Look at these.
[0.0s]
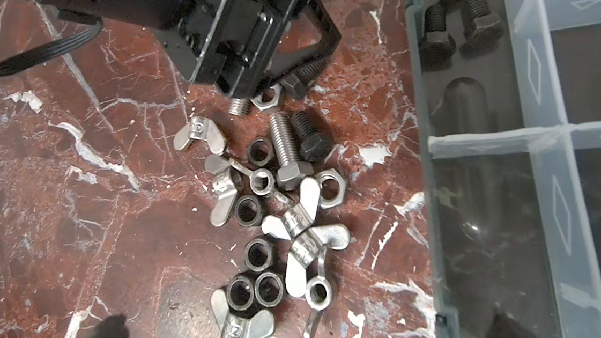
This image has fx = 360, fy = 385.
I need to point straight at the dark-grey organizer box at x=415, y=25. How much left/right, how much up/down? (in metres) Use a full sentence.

The lateral and vertical move bringing the gripper in line with the dark-grey organizer box at x=415, y=25 is 0.068 metres to the right and 0.041 metres up.

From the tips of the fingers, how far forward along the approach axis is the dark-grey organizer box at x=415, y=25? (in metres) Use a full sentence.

Projected onto the approach axis, the distance from the fingertips to the dark-grey organizer box at x=415, y=25 comes to 0.153 metres.

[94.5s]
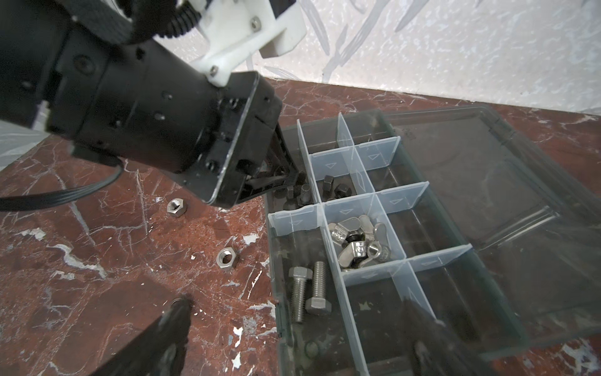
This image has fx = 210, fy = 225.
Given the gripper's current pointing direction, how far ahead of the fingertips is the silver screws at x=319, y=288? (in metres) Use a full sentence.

In the gripper's forward direction, the gap from the tips to the silver screws at x=319, y=288 measures 0.096 metres.

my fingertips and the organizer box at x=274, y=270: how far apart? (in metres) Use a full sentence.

The straight-line distance between the gripper tips and the organizer box at x=274, y=270 is 0.125 metres.

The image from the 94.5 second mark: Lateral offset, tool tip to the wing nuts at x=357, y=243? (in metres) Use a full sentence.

Compared with the fingertips, the wing nuts at x=357, y=243 sit off to the side by 0.075 metres to the right.

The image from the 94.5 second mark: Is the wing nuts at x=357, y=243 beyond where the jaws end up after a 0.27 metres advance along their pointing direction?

No.

